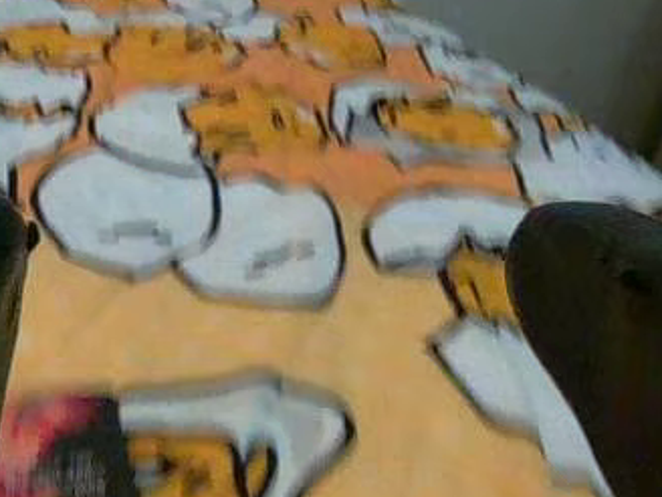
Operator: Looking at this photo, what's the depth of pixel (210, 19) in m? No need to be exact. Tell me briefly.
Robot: It's roughly 0.82 m from the lens.
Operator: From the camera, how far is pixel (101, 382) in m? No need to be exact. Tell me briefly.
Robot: Around 0.34 m.
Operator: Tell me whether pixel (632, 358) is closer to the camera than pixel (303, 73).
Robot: Yes
